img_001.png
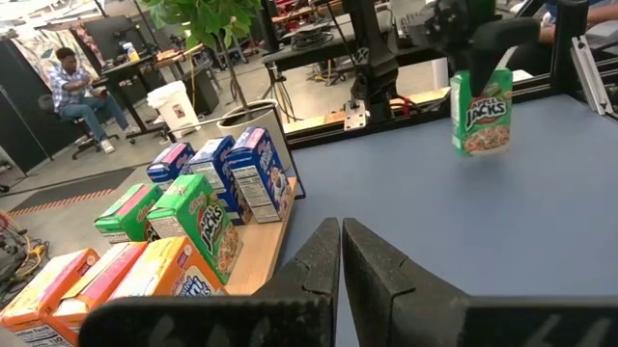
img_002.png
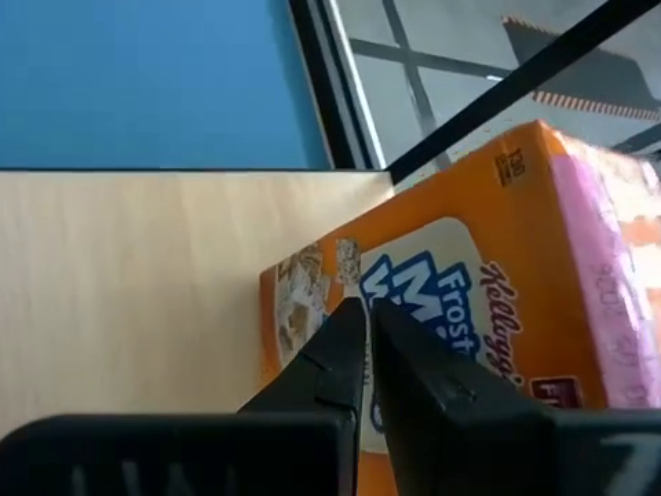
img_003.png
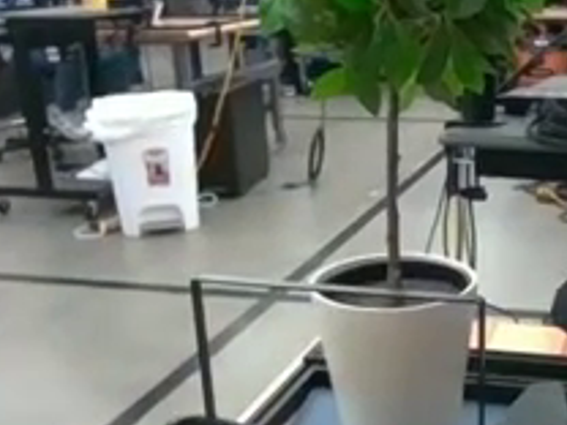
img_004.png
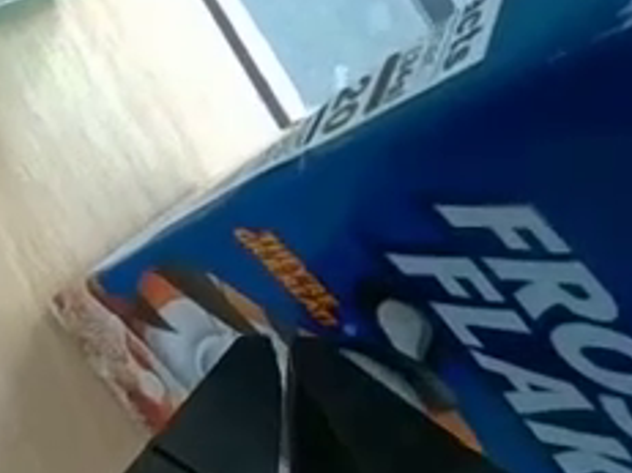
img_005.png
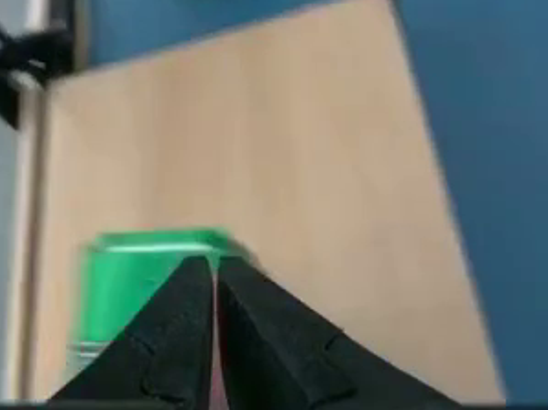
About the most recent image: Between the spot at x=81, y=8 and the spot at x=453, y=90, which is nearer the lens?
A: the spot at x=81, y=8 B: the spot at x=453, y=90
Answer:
B
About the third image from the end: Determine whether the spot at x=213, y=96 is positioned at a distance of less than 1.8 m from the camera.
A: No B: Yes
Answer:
A
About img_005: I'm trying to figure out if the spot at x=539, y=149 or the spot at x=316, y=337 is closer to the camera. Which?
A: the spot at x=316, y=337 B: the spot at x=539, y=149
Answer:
A
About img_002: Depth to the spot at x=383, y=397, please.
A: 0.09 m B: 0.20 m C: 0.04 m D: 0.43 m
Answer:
A
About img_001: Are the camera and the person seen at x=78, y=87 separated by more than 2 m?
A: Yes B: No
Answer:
A
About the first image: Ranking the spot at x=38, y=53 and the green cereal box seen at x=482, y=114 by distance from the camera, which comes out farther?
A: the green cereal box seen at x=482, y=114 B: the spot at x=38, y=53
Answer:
B
